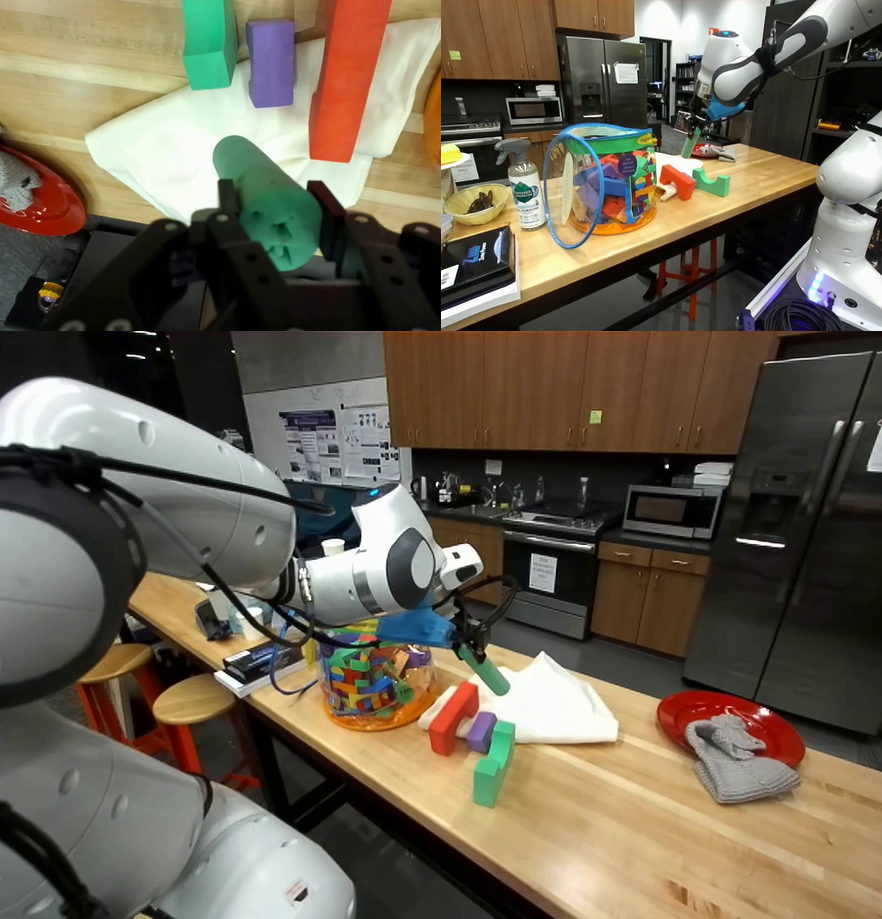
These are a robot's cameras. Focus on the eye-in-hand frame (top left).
Of the white cloth located at (156, 146) and the brighter green block located at (209, 50), the shallower in depth is the brighter green block.
The longest measurement of the purple block located at (272, 64) is around 77 millimetres.
The distance from the camera to the purple block located at (272, 64) is 305 millimetres.
